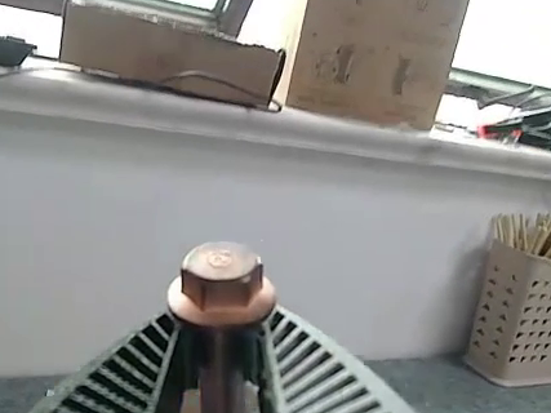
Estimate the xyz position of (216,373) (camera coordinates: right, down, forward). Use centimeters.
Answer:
(-1.3, 3.6, 12.3)

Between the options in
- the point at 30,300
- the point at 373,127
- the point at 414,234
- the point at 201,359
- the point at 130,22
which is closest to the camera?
the point at 201,359

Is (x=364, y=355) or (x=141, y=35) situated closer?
(x=141, y=35)

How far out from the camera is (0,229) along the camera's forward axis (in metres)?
0.48

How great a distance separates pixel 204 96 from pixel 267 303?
0.39m

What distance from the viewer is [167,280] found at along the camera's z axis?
1.820 ft

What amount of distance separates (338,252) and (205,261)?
0.52m

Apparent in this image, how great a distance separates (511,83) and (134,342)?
1.24 metres

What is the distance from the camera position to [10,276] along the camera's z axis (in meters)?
0.49

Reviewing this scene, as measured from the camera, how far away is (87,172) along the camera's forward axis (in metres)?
0.49

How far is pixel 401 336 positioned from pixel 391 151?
0.24 meters

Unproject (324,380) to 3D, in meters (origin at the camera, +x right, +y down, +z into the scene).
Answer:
(0.008, 0.029, 0.099)

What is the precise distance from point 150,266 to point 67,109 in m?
0.17

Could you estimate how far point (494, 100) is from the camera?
1.21 meters

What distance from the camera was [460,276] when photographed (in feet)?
2.36

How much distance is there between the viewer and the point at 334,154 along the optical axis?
59.3 centimetres

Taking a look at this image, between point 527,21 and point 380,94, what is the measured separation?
0.66 meters

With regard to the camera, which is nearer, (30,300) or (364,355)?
(30,300)

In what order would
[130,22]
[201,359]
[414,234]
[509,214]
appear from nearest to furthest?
[201,359], [130,22], [414,234], [509,214]

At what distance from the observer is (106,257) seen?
1.716 feet

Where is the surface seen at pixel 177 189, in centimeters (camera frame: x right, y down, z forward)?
(-9.1, -1.6, 53.3)

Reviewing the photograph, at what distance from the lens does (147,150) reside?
51.0cm

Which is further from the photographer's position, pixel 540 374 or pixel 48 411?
pixel 540 374
